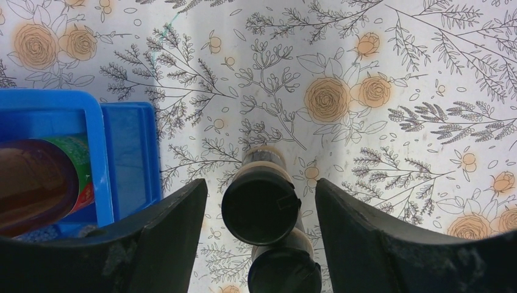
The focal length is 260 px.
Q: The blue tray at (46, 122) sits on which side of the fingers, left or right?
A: left
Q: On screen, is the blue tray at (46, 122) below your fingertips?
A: no
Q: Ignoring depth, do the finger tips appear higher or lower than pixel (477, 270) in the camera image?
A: higher
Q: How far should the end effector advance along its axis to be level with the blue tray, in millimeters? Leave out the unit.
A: 88
